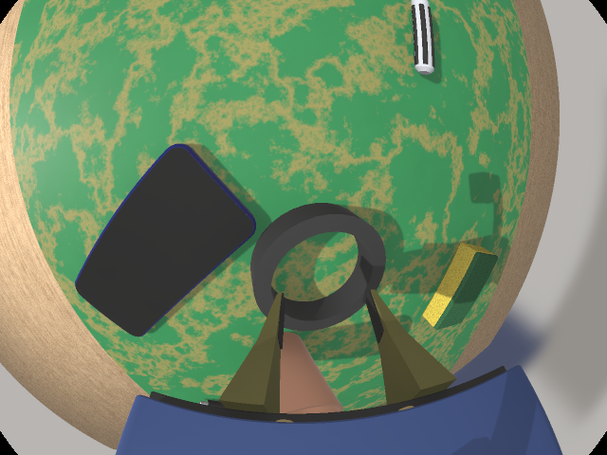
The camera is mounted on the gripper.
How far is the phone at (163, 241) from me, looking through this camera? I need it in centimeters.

Depth: 12.7 centimeters.

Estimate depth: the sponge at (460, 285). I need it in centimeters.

Somewhere near 21.3 centimeters.

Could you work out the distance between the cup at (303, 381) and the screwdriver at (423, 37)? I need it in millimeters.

I'd say 273 millimeters.

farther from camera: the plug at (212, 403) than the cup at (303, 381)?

yep

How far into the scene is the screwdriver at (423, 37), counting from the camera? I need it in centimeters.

11.1 centimeters.

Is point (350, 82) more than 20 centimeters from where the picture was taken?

nope

